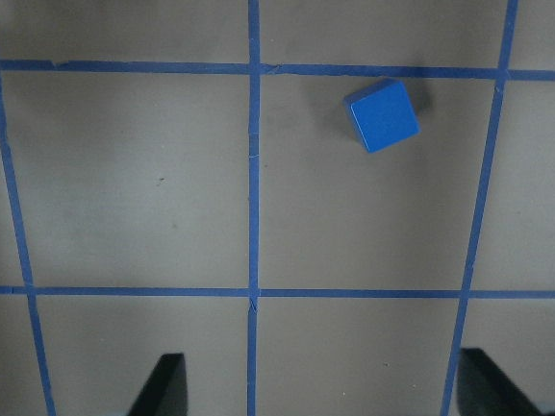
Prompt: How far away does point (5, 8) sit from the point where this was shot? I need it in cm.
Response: 40.3

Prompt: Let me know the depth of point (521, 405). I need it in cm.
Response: 11.1

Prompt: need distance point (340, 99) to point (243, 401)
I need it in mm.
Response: 372

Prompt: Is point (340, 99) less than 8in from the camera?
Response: No

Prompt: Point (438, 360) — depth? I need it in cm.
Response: 52.8

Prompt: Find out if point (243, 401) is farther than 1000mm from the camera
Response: No

